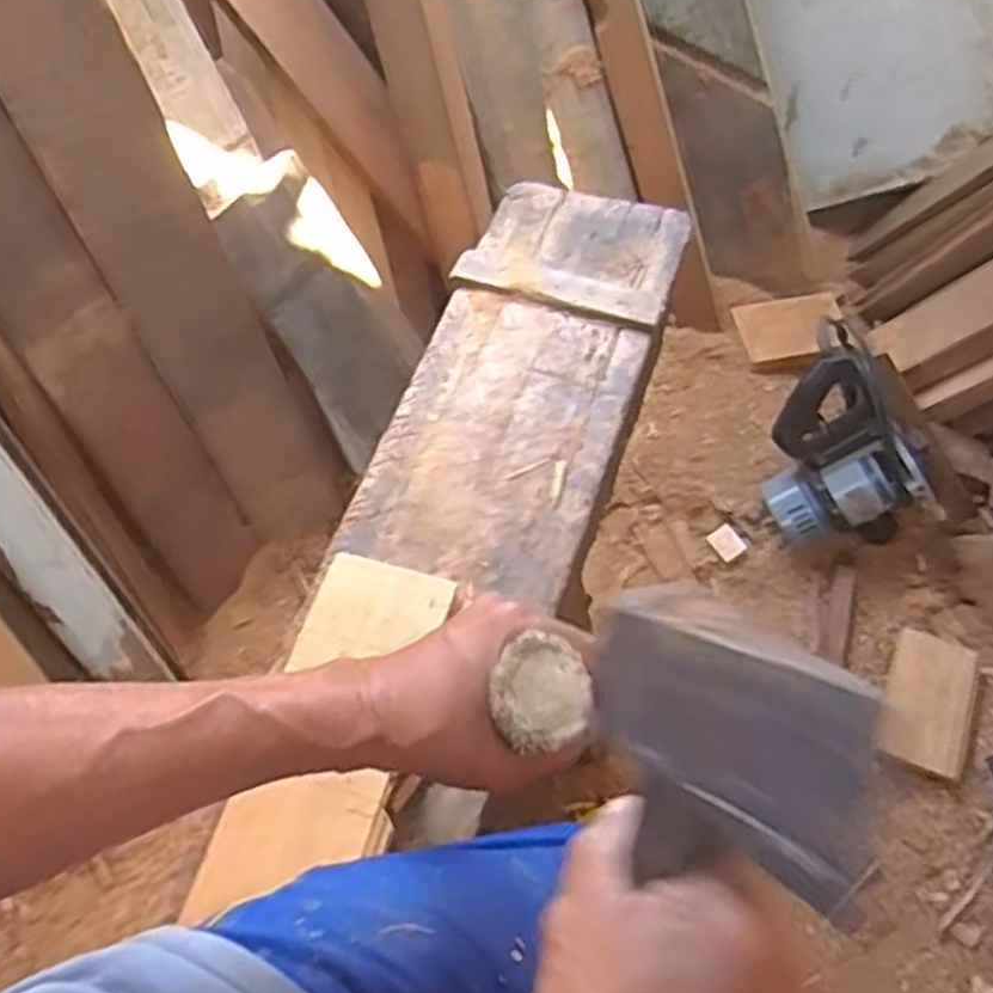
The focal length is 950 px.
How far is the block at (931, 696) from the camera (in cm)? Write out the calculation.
Endpoints: (941, 638), (917, 772)
Actual size ≈ 17.2 cm
Size in the image = √((941 − 917)² + (772 − 638)²) = 136 px
Depth = focal length × actual size / size in the image = 950 × 17.2 / 136 = 120.1 cm
